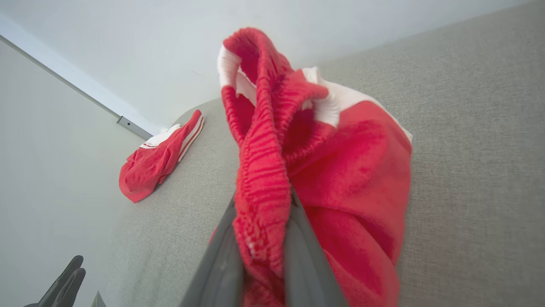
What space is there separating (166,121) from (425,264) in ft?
3.580

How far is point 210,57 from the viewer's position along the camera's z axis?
0.581m

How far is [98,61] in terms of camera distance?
76.9 centimetres

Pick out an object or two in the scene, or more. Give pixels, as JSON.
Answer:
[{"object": "red ribbed fabric", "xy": [264, 170]}]

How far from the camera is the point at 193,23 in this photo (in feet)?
1.658

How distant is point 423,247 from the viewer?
0.438ft

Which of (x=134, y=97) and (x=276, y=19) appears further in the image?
(x=134, y=97)

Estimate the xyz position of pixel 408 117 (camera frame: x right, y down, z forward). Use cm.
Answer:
(12.5, -3.2, 18.8)

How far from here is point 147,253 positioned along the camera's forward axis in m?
0.317

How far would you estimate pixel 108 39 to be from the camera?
648 millimetres

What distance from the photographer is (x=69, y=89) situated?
847 mm

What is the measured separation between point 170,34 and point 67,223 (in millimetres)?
854

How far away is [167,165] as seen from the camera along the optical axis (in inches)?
14.87

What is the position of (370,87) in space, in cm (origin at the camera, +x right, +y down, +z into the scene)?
(11.3, -7.4, 23.7)

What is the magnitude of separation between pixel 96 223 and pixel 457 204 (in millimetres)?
1191

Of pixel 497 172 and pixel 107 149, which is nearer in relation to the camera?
pixel 497 172

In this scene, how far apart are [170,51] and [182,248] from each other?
0.573 m

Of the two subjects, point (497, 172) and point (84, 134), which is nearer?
point (497, 172)
